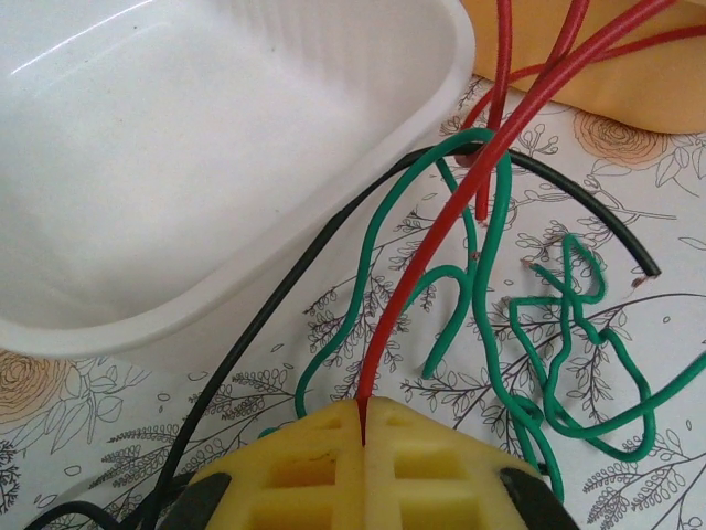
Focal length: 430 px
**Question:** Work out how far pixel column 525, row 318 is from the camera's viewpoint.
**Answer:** Approx. 150 millimetres

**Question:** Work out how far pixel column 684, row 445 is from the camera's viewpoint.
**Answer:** Approx. 127 millimetres

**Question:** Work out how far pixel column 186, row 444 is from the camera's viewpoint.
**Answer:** Approx. 139 millimetres

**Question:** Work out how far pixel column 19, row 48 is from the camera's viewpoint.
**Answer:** Approx. 226 millimetres

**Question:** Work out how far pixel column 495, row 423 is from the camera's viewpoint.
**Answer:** Approx. 135 millimetres

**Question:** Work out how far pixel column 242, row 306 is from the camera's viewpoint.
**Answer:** Approx. 114 millimetres

